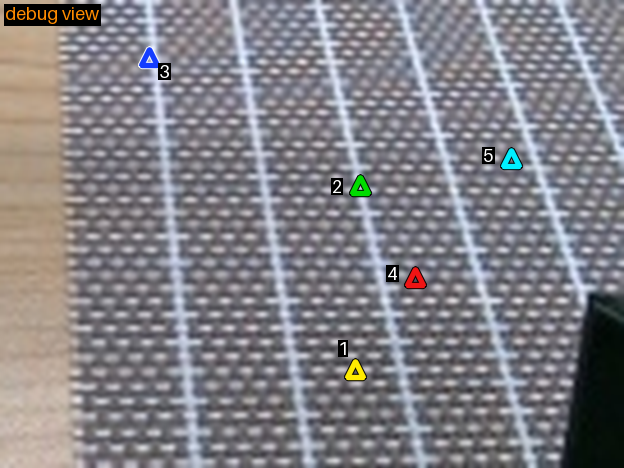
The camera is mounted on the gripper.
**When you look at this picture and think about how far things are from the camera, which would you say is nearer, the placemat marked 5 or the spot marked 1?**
spot marked 1

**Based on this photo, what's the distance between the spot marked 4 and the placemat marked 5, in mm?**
26

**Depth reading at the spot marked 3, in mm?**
142

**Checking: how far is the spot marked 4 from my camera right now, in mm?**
131

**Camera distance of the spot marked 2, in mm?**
137

